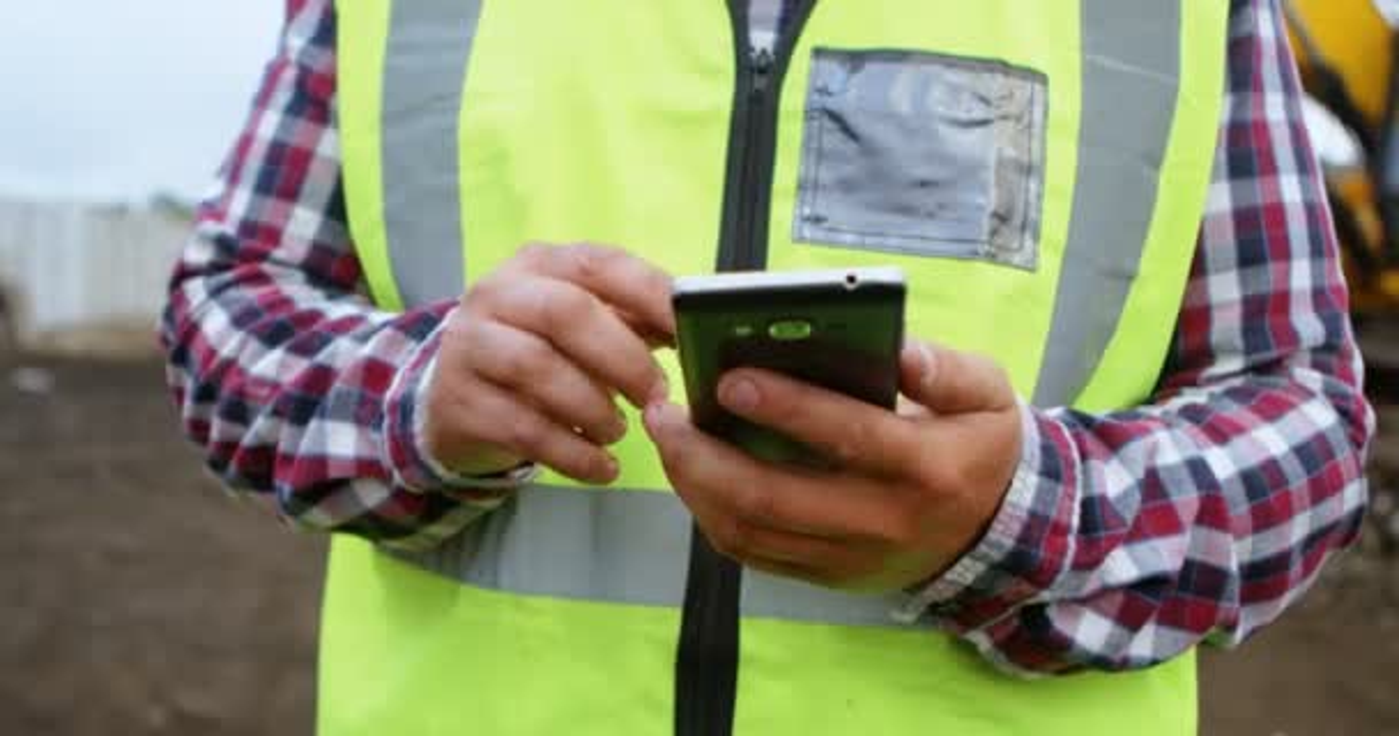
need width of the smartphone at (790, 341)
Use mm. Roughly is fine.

Something like 70 millimetres.

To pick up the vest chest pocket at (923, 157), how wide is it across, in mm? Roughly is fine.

Something like 95 millimetres.

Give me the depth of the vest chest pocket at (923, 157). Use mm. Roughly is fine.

Looks like 978 millimetres.

